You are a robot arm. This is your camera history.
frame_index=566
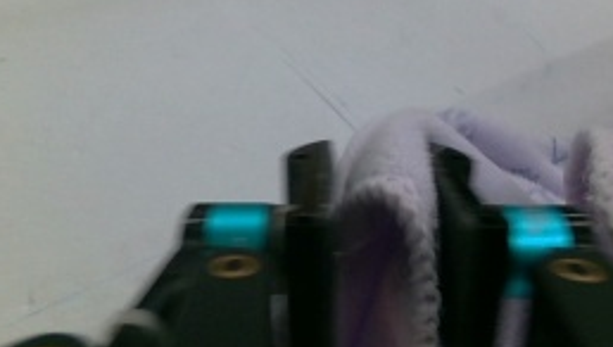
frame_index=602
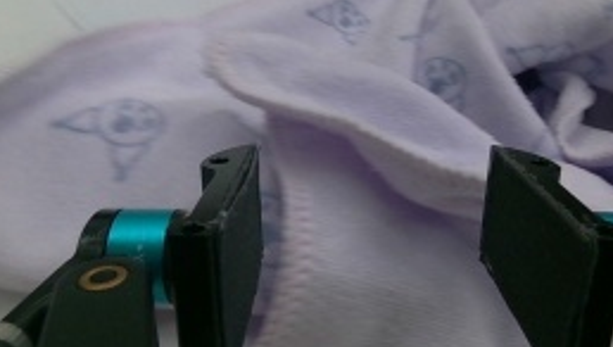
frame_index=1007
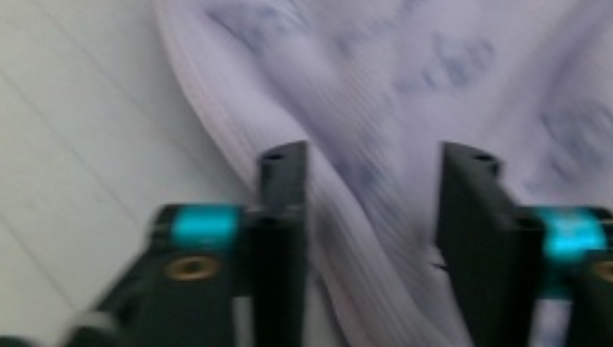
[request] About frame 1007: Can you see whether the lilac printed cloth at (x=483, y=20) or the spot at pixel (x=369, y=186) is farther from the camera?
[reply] The lilac printed cloth at (x=483, y=20)
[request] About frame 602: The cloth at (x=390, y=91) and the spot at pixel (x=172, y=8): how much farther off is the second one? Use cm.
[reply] 9.4 centimetres
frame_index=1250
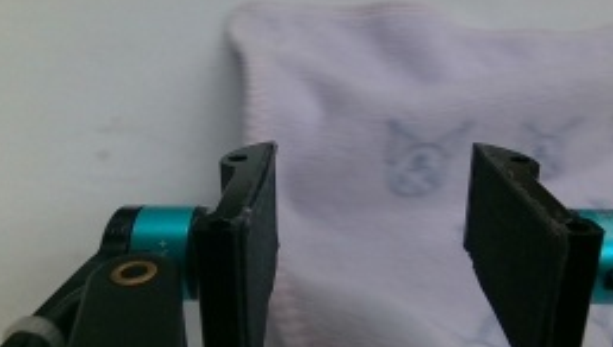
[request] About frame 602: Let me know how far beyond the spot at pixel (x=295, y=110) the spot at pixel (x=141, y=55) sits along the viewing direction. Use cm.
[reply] 6.4 centimetres
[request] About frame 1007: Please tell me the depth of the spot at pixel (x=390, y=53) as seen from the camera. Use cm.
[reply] 13.5 centimetres
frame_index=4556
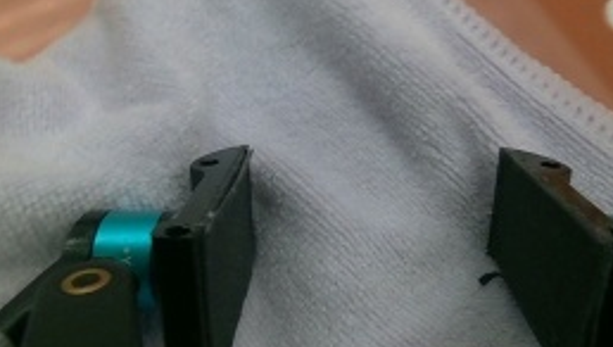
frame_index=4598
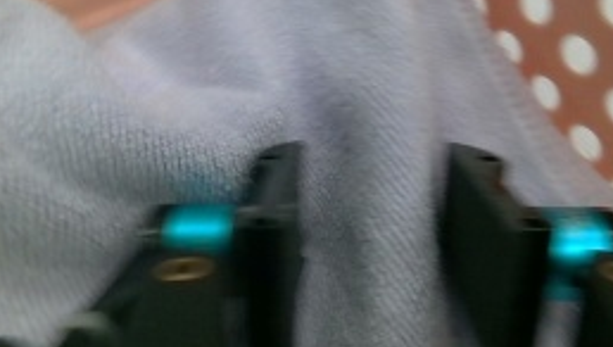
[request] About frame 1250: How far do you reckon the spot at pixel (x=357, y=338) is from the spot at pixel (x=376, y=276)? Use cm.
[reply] 2.1 centimetres
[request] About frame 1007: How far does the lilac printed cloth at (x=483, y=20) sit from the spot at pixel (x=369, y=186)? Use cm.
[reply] 8.6 centimetres
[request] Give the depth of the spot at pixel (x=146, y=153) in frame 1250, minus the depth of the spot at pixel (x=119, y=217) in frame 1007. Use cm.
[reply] 2.9 centimetres
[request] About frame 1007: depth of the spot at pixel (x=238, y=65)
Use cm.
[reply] 12.4 centimetres
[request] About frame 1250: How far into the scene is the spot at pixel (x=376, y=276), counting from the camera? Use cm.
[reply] 14.1 centimetres
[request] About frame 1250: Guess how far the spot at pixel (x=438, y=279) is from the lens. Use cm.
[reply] 14.5 centimetres
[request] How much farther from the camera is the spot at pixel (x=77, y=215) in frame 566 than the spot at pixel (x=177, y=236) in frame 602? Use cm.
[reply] 9.0 centimetres
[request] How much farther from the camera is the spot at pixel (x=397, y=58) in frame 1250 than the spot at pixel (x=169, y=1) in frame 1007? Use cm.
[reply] 6.0 centimetres
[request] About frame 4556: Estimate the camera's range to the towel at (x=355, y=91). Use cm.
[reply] 12.1 centimetres
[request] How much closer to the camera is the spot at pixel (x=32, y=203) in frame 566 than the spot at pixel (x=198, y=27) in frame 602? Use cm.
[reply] 3.1 centimetres
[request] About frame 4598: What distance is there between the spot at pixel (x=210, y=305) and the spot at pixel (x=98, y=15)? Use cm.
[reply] 12.6 centimetres
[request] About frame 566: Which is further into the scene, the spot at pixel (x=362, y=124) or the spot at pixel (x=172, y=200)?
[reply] The spot at pixel (x=362, y=124)
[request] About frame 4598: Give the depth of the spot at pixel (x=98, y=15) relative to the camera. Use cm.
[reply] 15.7 centimetres
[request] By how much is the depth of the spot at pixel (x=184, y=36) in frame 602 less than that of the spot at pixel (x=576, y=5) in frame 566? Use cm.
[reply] 12.1 centimetres
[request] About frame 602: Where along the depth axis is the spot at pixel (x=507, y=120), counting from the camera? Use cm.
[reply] 15.7 centimetres
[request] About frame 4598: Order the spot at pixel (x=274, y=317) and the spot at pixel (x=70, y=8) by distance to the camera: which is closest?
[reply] The spot at pixel (x=274, y=317)
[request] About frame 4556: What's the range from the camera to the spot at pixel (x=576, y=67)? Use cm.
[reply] 14.5 centimetres
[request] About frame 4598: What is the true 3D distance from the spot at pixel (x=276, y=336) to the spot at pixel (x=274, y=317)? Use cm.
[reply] 0.3 centimetres
